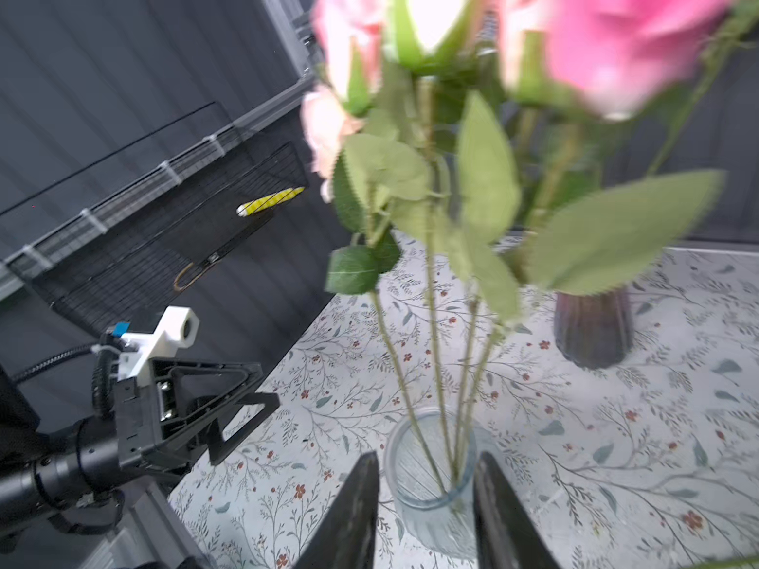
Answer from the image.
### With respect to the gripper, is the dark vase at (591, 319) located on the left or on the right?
right

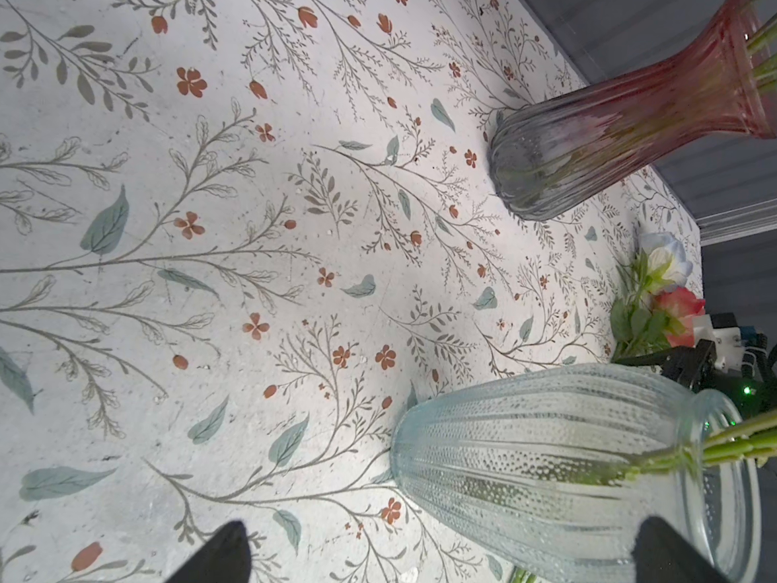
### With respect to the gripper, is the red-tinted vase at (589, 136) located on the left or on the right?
right

